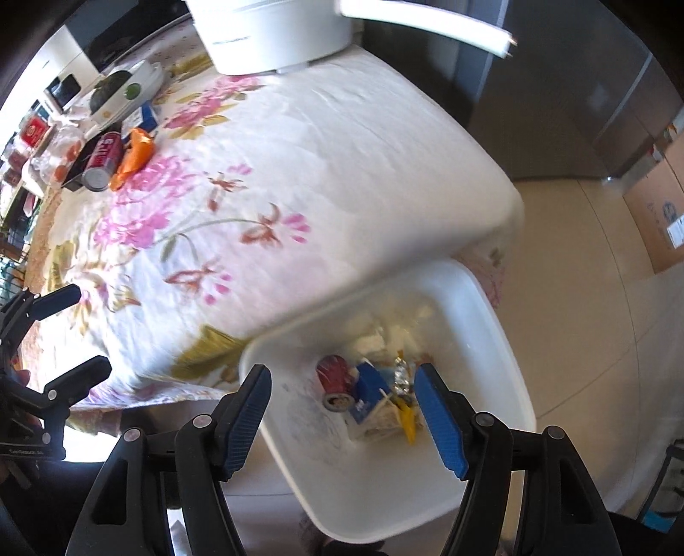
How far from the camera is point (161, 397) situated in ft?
1.012

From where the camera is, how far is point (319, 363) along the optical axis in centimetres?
41.0

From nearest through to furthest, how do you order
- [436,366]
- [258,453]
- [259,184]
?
[259,184]
[436,366]
[258,453]

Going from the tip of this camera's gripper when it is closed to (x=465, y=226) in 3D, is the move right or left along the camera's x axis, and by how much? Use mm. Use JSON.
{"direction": "right", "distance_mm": 88}

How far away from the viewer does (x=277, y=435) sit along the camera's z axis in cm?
20.3

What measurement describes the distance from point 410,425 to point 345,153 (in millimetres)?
336

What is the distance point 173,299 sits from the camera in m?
0.174

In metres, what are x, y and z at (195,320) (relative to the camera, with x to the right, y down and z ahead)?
(-0.107, 0.014, 0.168)

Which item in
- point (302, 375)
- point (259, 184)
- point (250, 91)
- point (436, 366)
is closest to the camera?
point (259, 184)

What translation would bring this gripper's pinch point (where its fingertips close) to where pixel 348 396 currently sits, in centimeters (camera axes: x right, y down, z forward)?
(0.6, 10.4, 24.3)

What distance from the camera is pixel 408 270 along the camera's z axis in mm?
186

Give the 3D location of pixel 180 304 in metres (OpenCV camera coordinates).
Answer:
(-0.123, 0.002, 0.172)

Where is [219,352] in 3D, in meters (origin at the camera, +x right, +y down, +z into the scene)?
(-0.094, 0.039, 0.182)

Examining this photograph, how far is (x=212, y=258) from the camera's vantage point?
0.180 meters

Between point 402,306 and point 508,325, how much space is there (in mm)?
283

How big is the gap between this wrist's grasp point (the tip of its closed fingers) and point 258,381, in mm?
46

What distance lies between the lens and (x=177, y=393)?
0.307 m

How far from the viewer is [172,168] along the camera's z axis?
0.214m

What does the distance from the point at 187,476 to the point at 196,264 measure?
0.553 ft

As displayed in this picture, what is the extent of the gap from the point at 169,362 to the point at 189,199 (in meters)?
0.143

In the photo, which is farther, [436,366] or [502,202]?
[436,366]

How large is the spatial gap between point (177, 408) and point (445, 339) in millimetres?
567

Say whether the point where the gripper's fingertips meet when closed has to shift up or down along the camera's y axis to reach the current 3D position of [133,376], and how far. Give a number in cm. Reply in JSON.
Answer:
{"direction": "down", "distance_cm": 2.9}

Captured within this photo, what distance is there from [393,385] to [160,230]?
1.188 feet

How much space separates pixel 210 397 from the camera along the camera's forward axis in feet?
1.054

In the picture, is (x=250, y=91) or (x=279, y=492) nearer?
(x=250, y=91)

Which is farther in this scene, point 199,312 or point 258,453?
point 258,453
